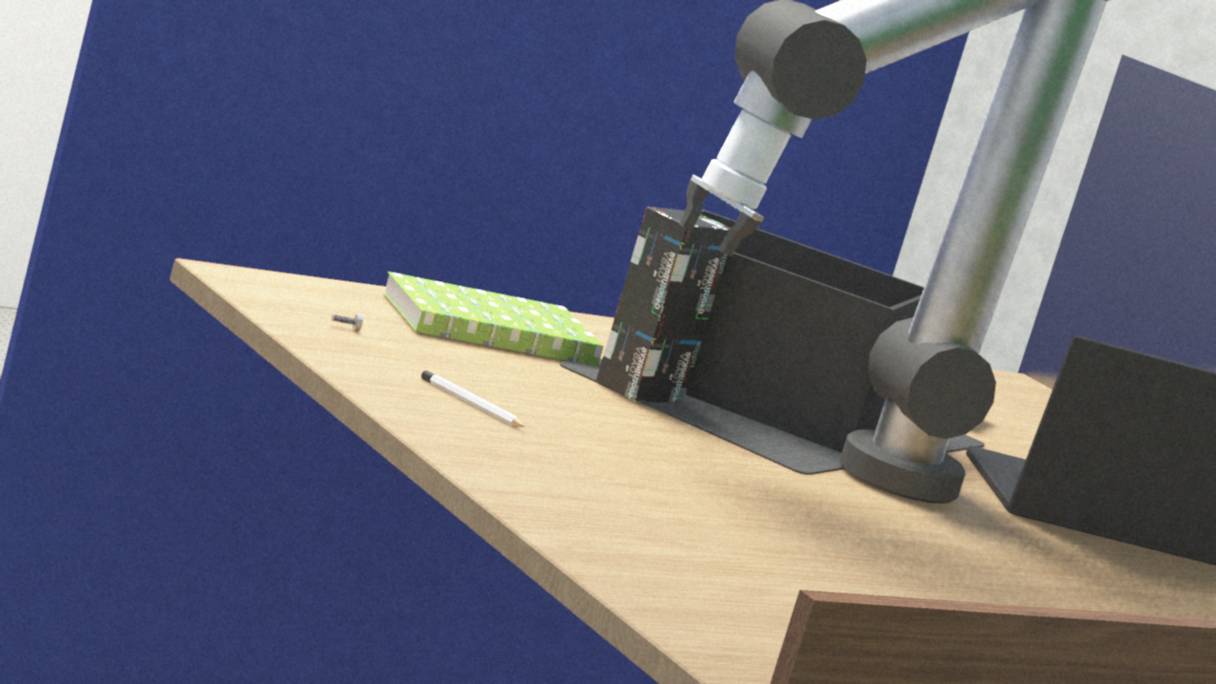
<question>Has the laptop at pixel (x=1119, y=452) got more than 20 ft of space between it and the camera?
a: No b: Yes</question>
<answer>a: No</answer>
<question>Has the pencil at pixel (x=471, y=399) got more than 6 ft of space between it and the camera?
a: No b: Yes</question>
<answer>b: Yes</answer>
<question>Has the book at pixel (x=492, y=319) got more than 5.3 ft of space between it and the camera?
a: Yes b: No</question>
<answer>a: Yes</answer>
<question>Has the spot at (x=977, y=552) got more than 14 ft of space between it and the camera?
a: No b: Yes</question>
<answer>a: No</answer>
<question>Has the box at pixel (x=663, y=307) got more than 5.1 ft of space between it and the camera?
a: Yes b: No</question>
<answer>a: Yes</answer>
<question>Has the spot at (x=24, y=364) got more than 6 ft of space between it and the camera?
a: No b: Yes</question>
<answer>b: Yes</answer>
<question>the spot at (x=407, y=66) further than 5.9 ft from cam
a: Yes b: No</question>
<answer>a: Yes</answer>
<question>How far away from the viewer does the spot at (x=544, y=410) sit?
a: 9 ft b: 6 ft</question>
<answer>a: 9 ft</answer>
